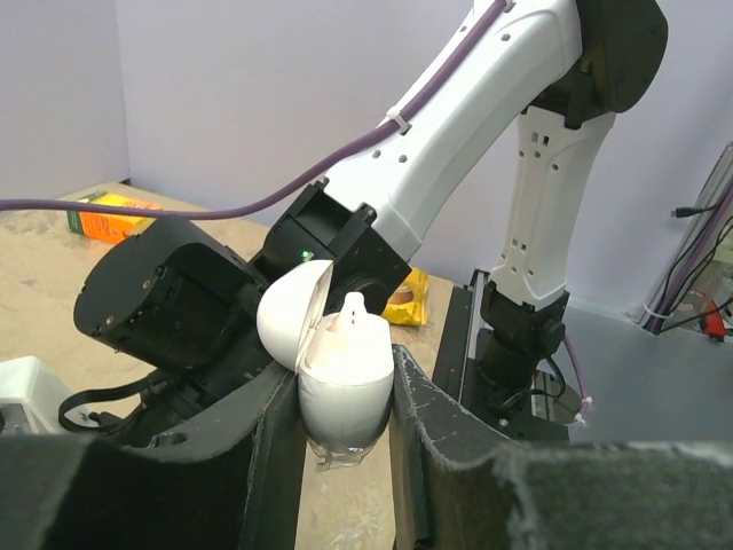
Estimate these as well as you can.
In this picture, how far from the camera is the spot at pixel (x=335, y=77)?
Answer: Roughly 28.8 in.
Find out if the spot at pixel (x=560, y=210) is farther than 7 in from the camera
Return a boolean.
Answer: True
Can you measure the spot at pixel (x=674, y=390) to the spot at pixel (x=258, y=165)?
Answer: My estimate is 30.2 in.
